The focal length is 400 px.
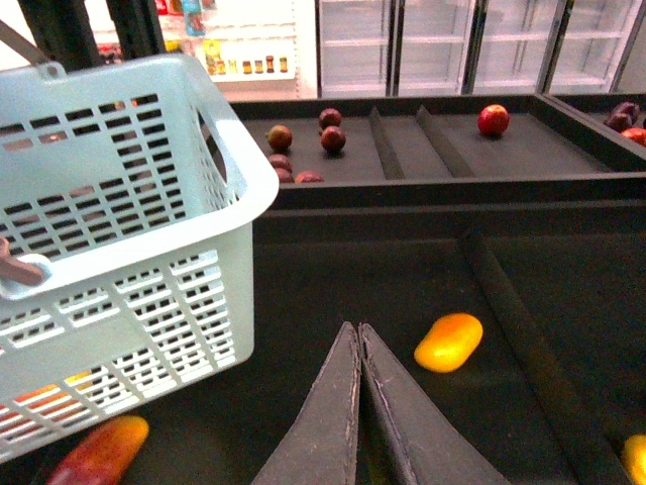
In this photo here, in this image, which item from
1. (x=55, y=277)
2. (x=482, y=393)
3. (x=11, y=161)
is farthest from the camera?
(x=482, y=393)

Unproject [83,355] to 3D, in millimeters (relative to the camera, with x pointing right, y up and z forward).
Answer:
(-149, -67, 248)

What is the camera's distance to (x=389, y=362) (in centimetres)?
8.2

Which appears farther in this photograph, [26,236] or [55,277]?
[26,236]

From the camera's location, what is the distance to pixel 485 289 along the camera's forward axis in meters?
0.718

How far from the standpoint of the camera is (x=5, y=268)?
171 mm

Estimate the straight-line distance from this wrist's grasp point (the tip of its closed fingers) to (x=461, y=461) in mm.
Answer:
44

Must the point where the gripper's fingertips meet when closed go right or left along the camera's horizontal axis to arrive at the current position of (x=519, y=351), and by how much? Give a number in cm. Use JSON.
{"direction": "right", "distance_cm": 28.7}

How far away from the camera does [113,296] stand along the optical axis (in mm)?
217

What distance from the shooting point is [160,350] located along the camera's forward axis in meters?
0.279

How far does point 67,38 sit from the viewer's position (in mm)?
728

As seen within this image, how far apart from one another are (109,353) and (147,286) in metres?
0.072

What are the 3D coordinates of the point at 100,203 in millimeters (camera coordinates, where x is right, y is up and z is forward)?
(-241, 47, 432)

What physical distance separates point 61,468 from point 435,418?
53.2 centimetres

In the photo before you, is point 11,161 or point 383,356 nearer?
point 383,356

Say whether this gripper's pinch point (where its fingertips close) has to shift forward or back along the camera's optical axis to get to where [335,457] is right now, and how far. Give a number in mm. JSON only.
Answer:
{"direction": "back", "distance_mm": 39}

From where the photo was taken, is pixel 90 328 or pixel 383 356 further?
pixel 90 328

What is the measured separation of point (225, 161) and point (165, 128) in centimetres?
18.7

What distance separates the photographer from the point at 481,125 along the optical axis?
4.387ft

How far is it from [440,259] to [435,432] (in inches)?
30.43

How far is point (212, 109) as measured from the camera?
299 mm

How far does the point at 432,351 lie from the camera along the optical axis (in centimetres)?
57.3

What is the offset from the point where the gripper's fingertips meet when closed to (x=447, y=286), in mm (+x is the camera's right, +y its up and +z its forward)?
(220, -49, 635)

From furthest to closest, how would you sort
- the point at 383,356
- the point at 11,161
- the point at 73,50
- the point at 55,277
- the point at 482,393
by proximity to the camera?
the point at 73,50
the point at 482,393
the point at 11,161
the point at 55,277
the point at 383,356

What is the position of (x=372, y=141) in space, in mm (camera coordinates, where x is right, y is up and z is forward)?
(164, 348, 1326)

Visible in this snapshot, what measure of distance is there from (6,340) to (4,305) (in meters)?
0.046

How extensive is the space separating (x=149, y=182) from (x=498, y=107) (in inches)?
48.27
